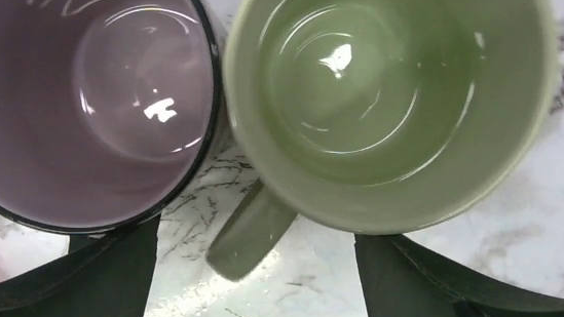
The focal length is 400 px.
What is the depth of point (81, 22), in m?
0.155
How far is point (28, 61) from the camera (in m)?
0.143
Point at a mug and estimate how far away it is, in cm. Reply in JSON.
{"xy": [389, 67], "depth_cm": 16.1}
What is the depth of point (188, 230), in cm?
20.9
